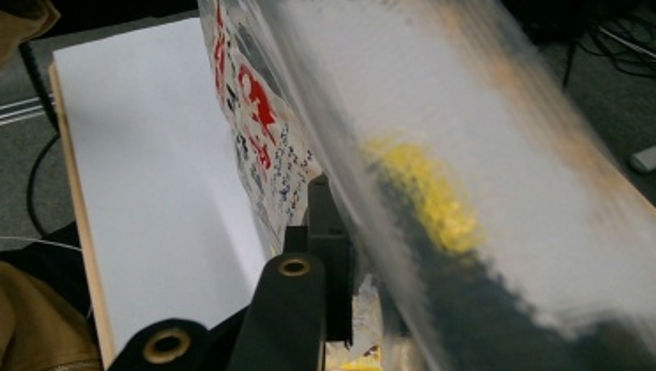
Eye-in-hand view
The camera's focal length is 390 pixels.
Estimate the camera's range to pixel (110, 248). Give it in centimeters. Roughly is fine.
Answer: 37 cm
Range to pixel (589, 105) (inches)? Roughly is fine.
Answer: 57 in
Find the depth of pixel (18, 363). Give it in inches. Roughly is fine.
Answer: 13 in
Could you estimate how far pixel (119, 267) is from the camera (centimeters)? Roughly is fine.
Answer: 36 cm
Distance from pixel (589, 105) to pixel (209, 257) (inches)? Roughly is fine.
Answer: 63 in
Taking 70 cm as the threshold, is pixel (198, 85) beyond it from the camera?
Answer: Nope
